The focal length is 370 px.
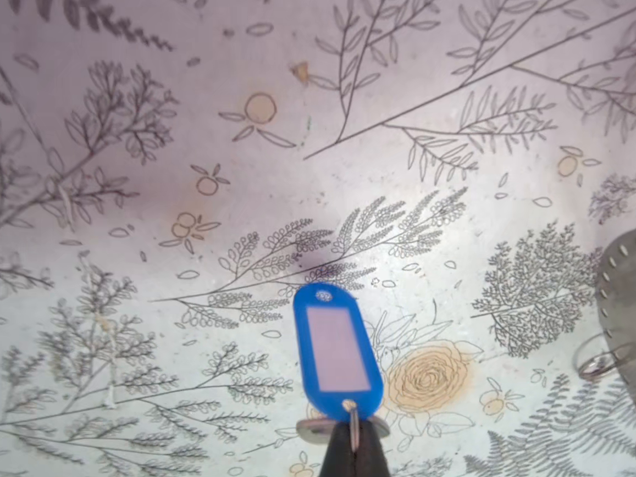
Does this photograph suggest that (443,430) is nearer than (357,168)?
No

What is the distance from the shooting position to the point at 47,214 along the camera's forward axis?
0.12m

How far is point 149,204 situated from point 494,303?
13.3 centimetres

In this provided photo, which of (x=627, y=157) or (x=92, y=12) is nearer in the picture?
(x=92, y=12)

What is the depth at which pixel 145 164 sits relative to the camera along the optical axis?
0.11 metres

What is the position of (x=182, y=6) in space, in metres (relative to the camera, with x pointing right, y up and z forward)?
(-0.034, 0.055, 0.097)

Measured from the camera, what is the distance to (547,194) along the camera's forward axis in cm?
12.8

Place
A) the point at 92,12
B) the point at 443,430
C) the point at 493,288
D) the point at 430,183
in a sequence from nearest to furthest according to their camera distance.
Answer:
the point at 92,12
the point at 430,183
the point at 493,288
the point at 443,430

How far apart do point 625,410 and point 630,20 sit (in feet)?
0.63

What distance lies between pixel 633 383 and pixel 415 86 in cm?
19.5

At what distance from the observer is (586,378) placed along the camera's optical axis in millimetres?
175

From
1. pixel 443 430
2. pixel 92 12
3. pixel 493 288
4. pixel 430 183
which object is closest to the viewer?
pixel 92 12

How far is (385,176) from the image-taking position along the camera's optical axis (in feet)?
0.39

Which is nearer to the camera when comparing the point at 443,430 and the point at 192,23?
the point at 192,23

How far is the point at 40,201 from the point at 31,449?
100mm

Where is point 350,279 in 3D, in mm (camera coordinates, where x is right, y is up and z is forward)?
(13, -14, 136)

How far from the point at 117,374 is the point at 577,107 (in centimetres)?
18.5

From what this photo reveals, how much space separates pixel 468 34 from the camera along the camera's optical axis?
0.339 ft

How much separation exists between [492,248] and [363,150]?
0.209 ft

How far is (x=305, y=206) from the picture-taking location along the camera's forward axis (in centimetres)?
12.2

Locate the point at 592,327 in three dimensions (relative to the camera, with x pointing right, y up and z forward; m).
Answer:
(0.128, -0.039, 0.159)

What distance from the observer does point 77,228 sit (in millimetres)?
120

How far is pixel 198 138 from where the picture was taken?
0.363 feet
